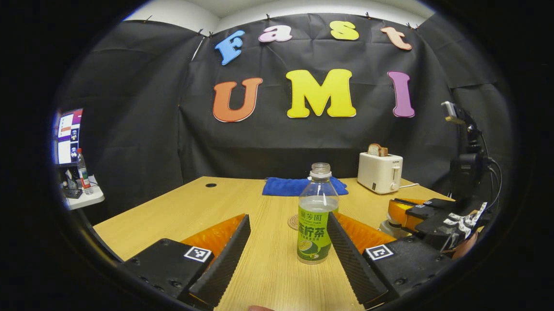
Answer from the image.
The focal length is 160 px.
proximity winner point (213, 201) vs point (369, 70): point (213, 201)
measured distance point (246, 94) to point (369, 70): 69.5 cm
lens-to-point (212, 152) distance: 80.2 cm
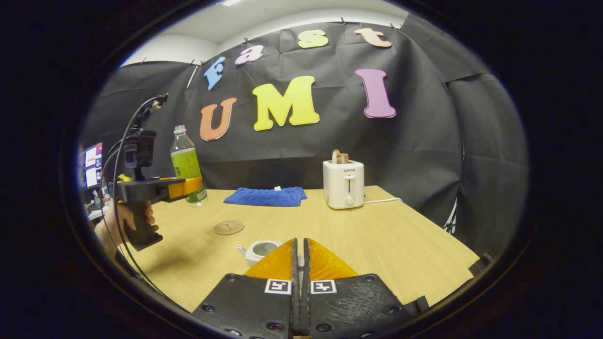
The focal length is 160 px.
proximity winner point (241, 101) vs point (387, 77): point (387, 77)
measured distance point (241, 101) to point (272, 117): 26.4 cm
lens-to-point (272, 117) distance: 71.5 cm
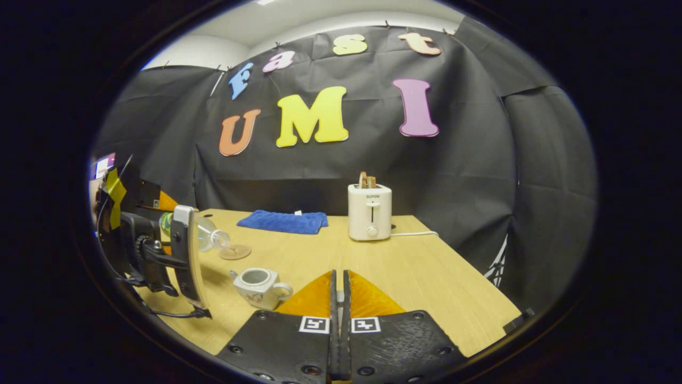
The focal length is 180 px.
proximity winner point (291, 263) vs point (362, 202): point (291, 263)
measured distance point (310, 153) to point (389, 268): 59.6 cm
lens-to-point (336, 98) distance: 63.7 cm
